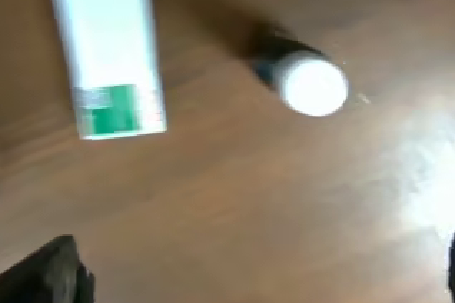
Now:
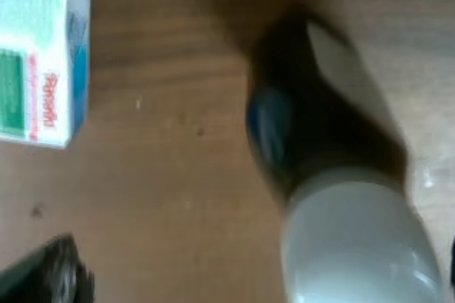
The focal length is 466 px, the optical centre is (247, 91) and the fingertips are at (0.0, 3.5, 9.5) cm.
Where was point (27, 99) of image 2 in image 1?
[138, 108]
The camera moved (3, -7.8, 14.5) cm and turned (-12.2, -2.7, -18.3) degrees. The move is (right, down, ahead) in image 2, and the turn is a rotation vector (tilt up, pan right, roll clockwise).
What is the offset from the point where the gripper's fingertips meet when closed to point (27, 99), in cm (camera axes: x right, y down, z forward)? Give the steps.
Match in image 1: (138, 108)
Lens distortion: small
With the camera's turn undone = (138, 108) rotated by (12.2, 2.7, 18.3) degrees = (175, -22)
Shift in x = 175 - 27 = 148 px
Pixels from centre = 175 - 247 = -72 px
Depth = (focal length × move right - pixels from centre × move ahead) / shift = (466 × 3 - (-72) × 14.5) / 148 = (1398 - (-1044)) / 148 = 2442 / 148 = 16.5 cm
Right of the camera = (x - centre x) × depth / focal length = (27 - 247) × 16.5 / 466 = -7.8 cm
Down from the camera = (y - centre y) × depth / focal length = (99 - 91) × 16.5 / 466 = 0.3 cm
From the fingertips = (right, down, depth) - fingertips = (-7.8, 0.3, 16.5) - (0.0, 3.5, 9.5) = (-7.8, -3.2, 7.0) cm
Would the fingertips close on that exact spot? no
